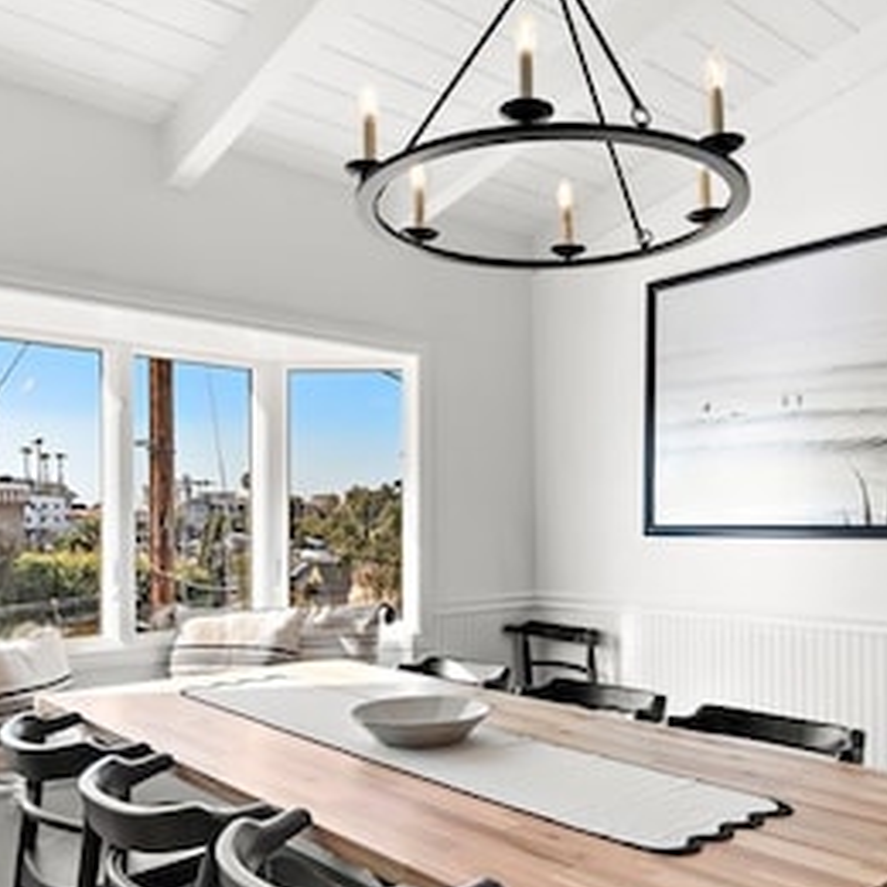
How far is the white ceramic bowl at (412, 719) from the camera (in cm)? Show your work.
Edge pixels: (352, 713), (488, 713)
Actual size ≈ 30.0 cm
Size in pixels = 488 - 352 = 136 px
Focal length ≈ 990 px
Depth = focal length · actual size / size in pixels = 990 · 30.0 / 136 = 218.4 cm
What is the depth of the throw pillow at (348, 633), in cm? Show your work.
Edge pixels: (298, 632), (381, 633)
Actual size ≈ 33.1 cm
Size in pixels = √((381 - 298)² + (633 - 632)²) = 83 px
Depth = focal length · actual size / size in pixels = 990 · 33.1 / 83 = 394.8 cm
